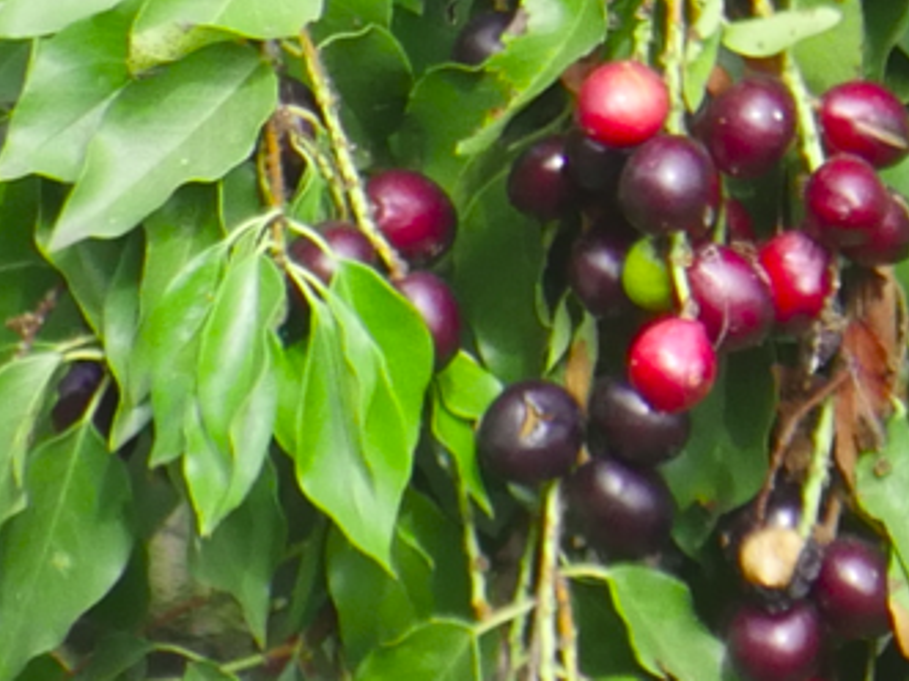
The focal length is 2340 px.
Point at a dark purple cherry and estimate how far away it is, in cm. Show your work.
Position in the image: (531, 432)
Edge pixels: (487, 470), (569, 396)
Size in pixels = sqrt((569 - 487)^2 + (470 - 396)^2) = 110 px
Real size ≈ 1.2 cm
Distance = focal length * real size / size in pixels = 2340 * 1.2 / 110 = 25.5 cm
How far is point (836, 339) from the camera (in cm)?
25.0
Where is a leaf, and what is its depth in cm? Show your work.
Position in the image: (168, 138)
Edge pixels: (50, 243), (262, 61)
Size in pixels = sqrt((262 - 50)^2 + (243 - 61)^2) = 279 px
Real size ≈ 2.9 cm
Distance = focal length * real size / size in pixels = 2340 * 2.9 / 279 = 24.3 cm
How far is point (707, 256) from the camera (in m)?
0.237
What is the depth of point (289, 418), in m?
0.243
